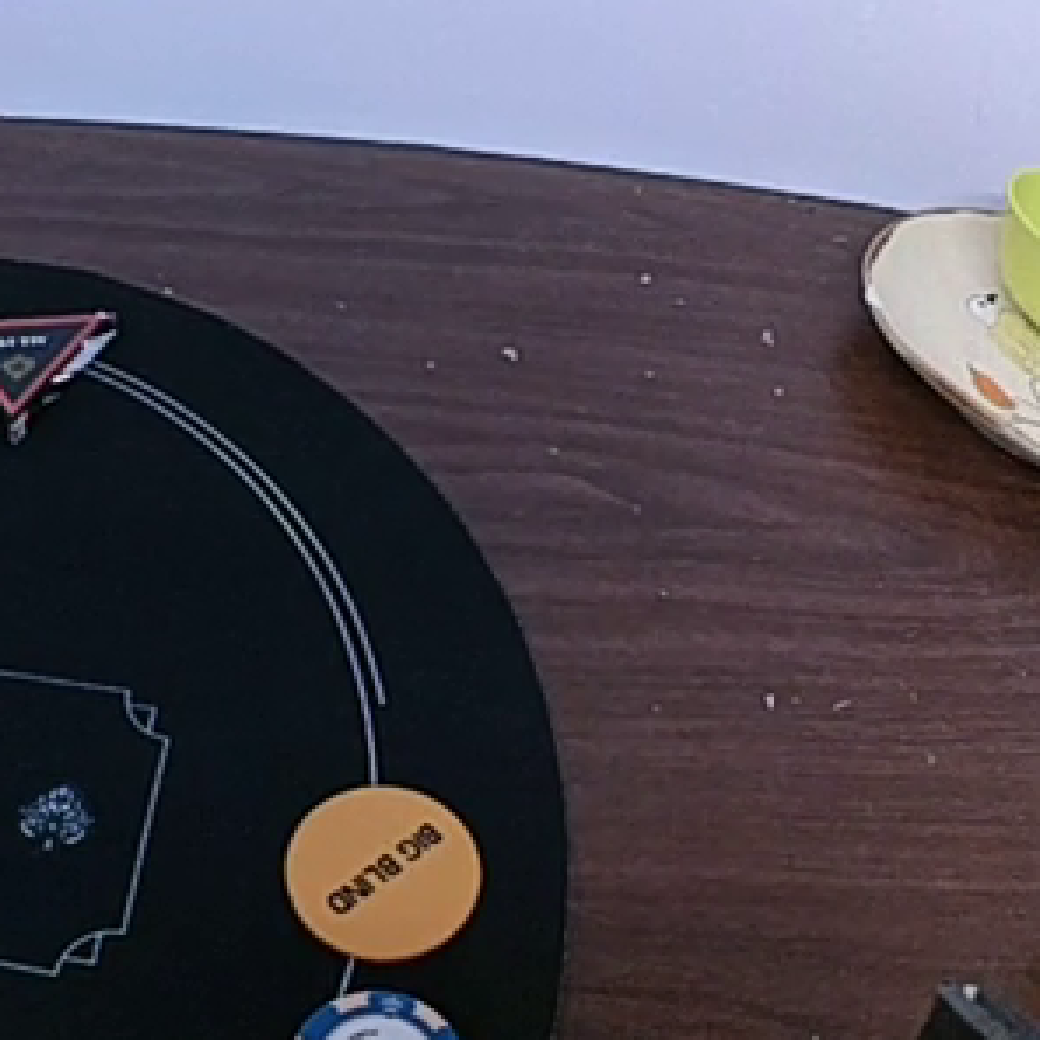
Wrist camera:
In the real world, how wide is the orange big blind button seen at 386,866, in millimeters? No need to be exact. 49 mm
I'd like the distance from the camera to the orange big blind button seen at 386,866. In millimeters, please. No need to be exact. 283 mm
